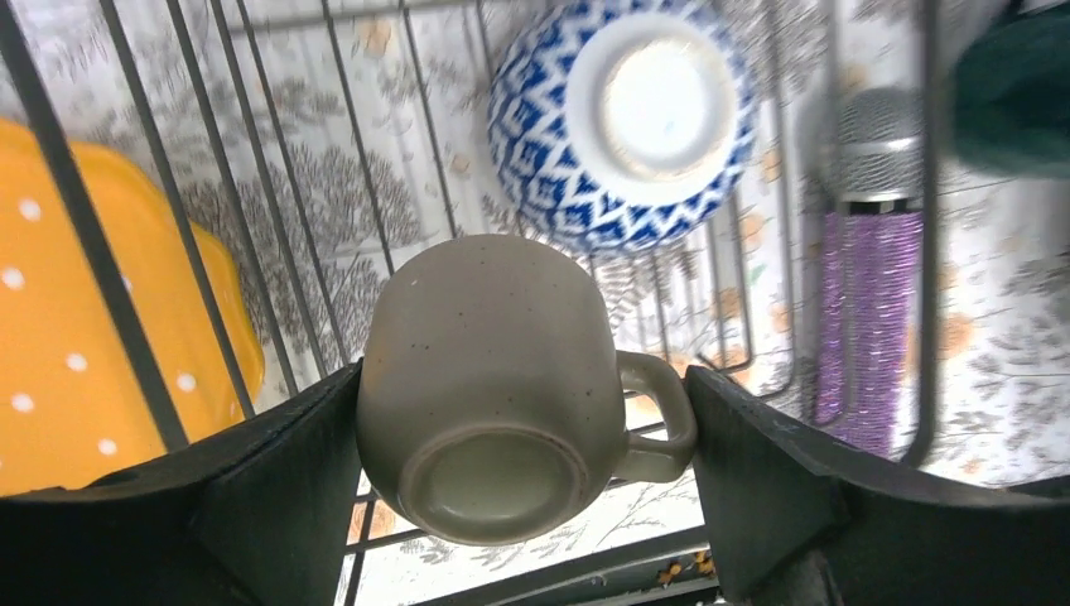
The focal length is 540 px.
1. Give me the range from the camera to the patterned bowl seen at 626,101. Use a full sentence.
The z-distance from the camera to the patterned bowl seen at 626,101 is 18.8 cm.
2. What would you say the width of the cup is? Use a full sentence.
The true width of the cup is 5.9 cm.
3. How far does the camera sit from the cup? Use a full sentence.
Looking through the camera, the cup is about 10.3 cm away.
